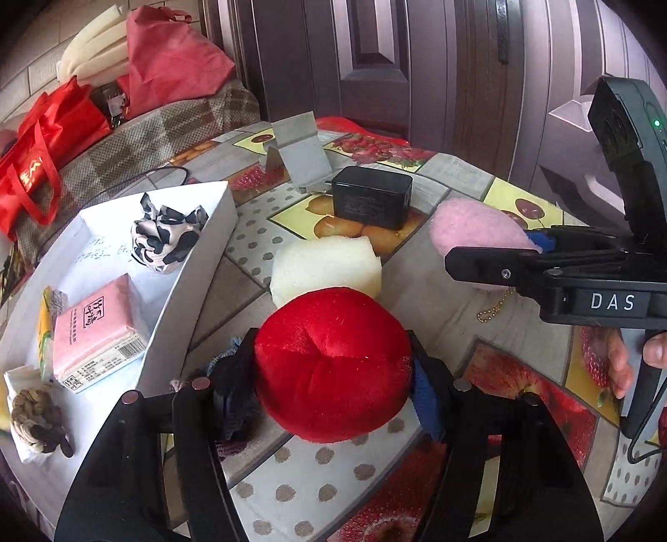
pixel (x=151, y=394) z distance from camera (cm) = 9.4
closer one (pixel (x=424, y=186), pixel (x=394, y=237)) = pixel (x=394, y=237)
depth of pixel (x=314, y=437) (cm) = 7.7
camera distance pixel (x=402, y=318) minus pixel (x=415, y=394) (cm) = 6.4
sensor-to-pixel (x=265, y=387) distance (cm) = 8.5
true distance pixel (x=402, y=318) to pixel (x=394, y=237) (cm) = 8.1
